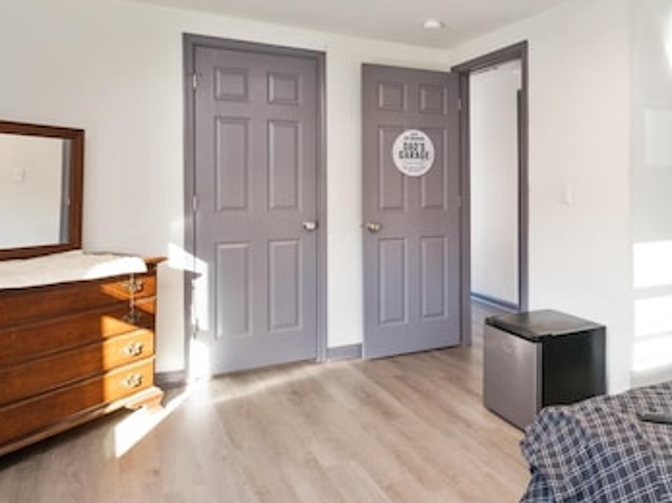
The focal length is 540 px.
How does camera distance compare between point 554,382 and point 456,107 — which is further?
point 456,107

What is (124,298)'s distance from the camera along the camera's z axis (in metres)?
2.99

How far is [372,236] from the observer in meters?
3.87

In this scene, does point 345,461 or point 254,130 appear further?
point 254,130

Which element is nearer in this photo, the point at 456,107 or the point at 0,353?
the point at 0,353

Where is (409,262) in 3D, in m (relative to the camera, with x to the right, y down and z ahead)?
(0.56, 0.07, 3.96)

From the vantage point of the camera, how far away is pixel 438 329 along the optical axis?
409cm

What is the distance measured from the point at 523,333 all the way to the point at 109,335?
2044 millimetres

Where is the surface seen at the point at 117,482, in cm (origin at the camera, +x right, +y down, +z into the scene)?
(-85, 92, 250)

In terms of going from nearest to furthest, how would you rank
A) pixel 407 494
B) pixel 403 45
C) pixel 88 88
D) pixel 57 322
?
1. pixel 407 494
2. pixel 57 322
3. pixel 88 88
4. pixel 403 45

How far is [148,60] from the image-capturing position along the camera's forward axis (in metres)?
3.42

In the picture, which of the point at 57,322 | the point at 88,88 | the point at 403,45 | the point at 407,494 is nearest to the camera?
the point at 407,494

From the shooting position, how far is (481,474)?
2.31m

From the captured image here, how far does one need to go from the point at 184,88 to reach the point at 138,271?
1217mm

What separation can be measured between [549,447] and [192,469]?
163cm

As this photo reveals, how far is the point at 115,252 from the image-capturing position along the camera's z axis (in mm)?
3415

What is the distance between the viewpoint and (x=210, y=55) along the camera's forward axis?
3.53 m

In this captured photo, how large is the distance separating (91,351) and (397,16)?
249cm

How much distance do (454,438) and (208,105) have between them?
245 centimetres

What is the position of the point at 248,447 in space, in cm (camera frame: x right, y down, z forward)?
(-37, 90, 273)

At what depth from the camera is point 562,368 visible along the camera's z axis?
2616 millimetres

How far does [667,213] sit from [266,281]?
252cm

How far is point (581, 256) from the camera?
9.40ft
